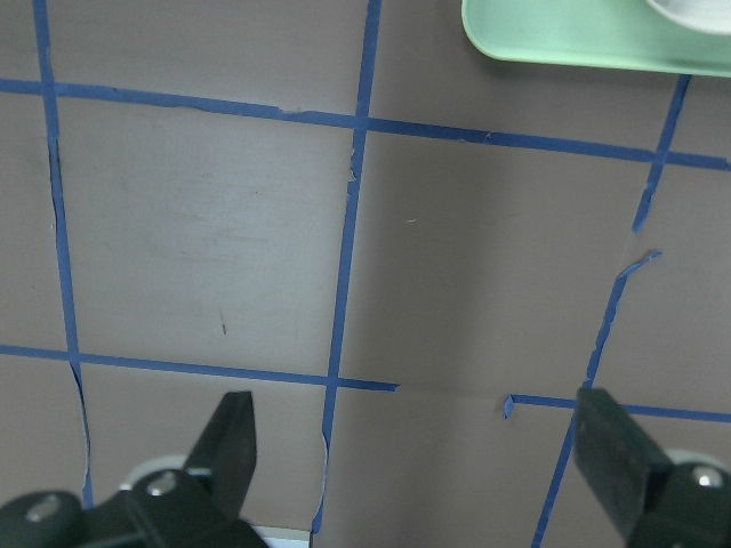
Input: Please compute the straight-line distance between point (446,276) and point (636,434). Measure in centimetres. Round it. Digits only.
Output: 35
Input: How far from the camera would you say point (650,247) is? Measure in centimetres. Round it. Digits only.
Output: 45
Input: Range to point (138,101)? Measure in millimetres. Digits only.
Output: 406
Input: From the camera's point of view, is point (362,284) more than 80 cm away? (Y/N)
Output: N
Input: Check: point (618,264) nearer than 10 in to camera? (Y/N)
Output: N
